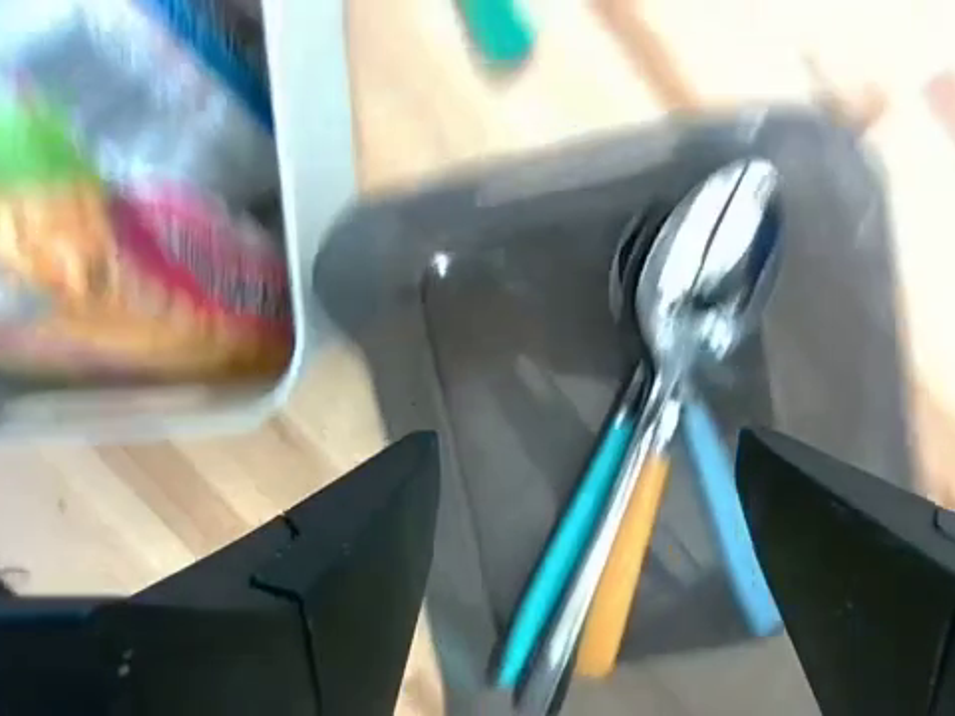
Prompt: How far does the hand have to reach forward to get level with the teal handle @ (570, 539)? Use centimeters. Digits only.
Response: 10.0

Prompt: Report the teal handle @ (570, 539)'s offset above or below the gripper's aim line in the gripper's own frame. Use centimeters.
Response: down 9.0

